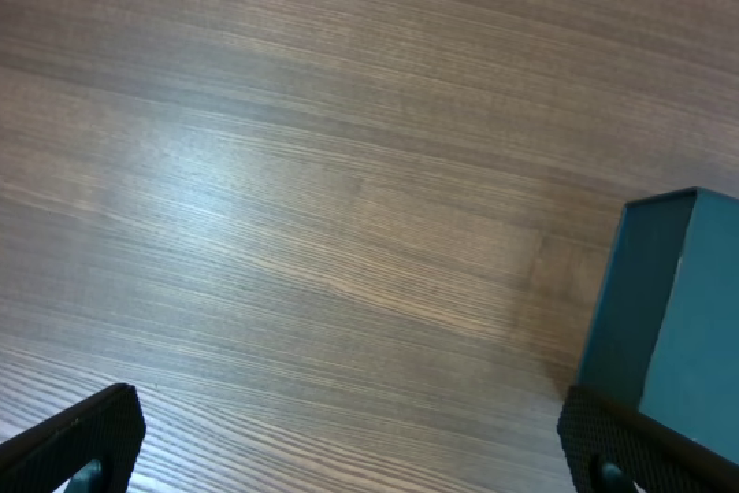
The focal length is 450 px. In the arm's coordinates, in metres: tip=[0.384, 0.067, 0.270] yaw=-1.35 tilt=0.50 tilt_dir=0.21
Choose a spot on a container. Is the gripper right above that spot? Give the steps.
Container: pixel (719, 322)
Spot straight below the gripper: (351, 303)
Offset right in the picture ≈ 0.253 m
Offset up in the picture ≈ -0.007 m
Picture right, in the arm's axes = (cos(yaw), sin(yaw)) = (cos(-1.35), sin(-1.35)) = (0.219, -0.976)
Picture up, in the arm's axes = (-sin(yaw), cos(yaw)) = (0.976, 0.219)
Move = offset right * picture right + offset up * picture up = 0.253 * (0.219, -0.976) + (-0.007) * (0.976, 0.219) = (0.049, -0.248) m
Goal = tip + move = (0.384, 0.067) + (0.049, -0.248) = (0.433, -0.181) m
Distance to move = sqrt(0.049^2 + (-0.248)^2) = 0.253 m
Lined up (within 0.02 m)? 0.253 >= 0.02, so no
